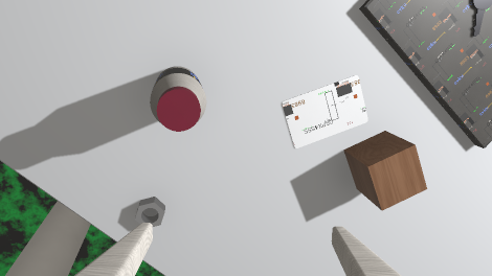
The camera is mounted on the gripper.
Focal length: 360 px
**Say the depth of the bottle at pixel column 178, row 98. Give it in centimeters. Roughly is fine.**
24 cm

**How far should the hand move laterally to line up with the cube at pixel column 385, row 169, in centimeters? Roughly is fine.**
Right: 14 cm

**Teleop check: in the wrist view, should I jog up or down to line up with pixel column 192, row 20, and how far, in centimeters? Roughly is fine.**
Up: 11 cm

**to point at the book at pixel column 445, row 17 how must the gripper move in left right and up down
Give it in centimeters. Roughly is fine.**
Right: 20 cm, up: 12 cm

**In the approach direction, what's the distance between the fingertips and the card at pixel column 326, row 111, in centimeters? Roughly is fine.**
22 cm

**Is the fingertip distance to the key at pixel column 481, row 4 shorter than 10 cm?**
No

